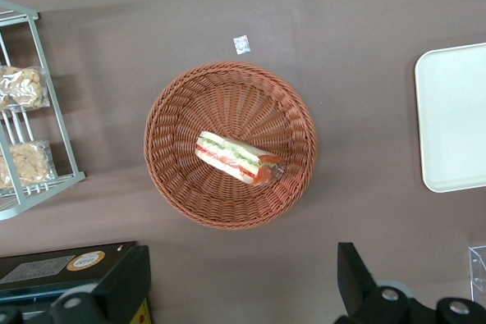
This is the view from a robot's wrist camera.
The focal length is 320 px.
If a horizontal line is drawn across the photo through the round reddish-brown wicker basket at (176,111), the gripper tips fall below it.
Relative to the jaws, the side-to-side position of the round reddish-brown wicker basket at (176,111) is 14.3 centimetres left.
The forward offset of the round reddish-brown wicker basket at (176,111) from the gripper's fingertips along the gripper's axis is 41.5 centimetres.
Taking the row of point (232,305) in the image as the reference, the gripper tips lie above it.
